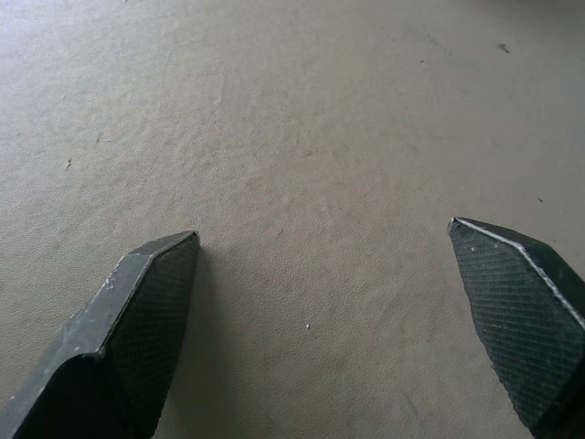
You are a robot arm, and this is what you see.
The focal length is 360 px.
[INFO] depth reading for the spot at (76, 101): 127 mm
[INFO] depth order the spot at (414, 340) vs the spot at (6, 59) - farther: the spot at (6, 59)
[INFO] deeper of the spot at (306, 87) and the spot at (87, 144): the spot at (306, 87)
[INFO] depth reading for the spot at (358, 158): 128 mm
